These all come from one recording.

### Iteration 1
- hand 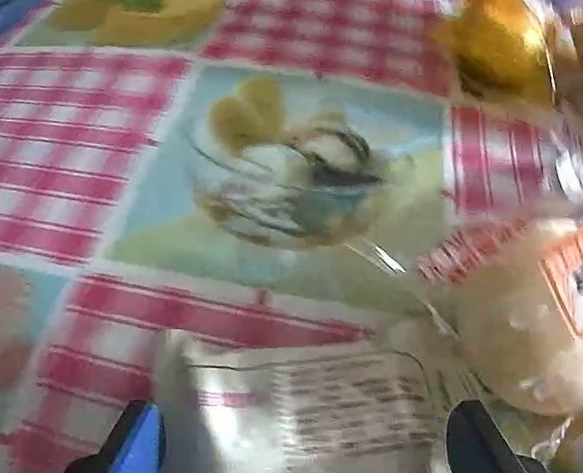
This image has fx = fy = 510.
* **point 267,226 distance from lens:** 17.8 centimeters.

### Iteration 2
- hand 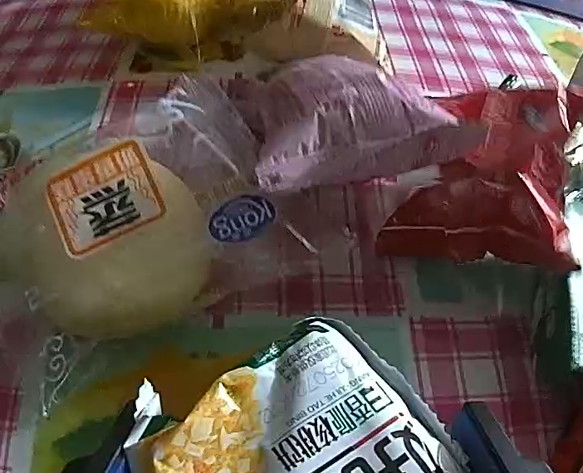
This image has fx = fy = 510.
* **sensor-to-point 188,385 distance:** 14.7 centimeters.

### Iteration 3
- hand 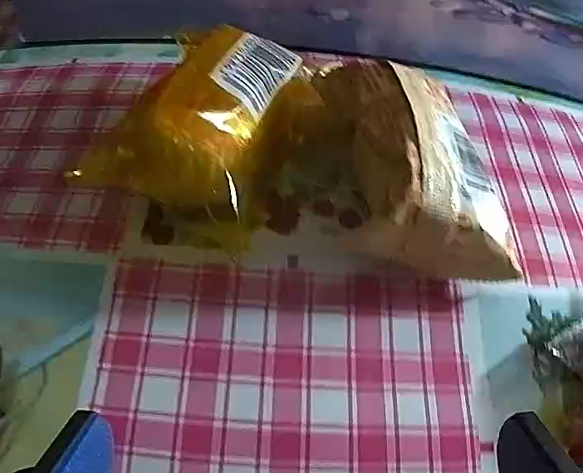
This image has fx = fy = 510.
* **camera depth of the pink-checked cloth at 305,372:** 15.8 centimeters.
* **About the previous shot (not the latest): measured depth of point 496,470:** 8.6 centimeters.
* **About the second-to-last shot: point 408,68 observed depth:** 25.5 centimeters.
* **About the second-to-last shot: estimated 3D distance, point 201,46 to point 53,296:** 16.8 centimeters.
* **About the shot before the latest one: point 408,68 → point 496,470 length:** 21.7 centimeters.
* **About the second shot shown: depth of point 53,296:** 12.9 centimeters.
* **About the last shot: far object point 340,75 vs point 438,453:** Point 340,75.
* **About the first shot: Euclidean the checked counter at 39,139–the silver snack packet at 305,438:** 17.3 centimeters.
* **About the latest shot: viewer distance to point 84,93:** 23.5 centimeters.
